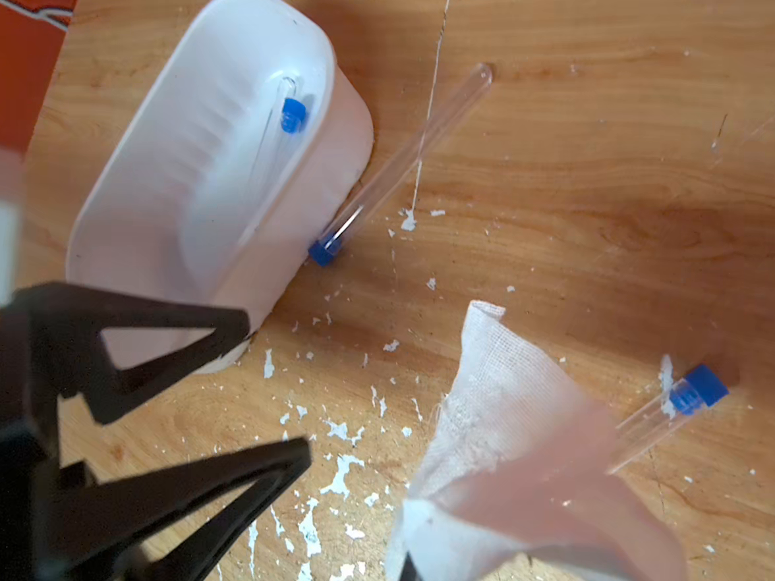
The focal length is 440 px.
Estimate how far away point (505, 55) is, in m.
0.281
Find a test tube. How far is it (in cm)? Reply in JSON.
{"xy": [372, 195], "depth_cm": 30.8}
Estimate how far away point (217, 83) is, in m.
0.345
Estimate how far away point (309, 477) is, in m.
0.290
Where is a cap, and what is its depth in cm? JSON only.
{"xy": [292, 109], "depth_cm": 33.5}
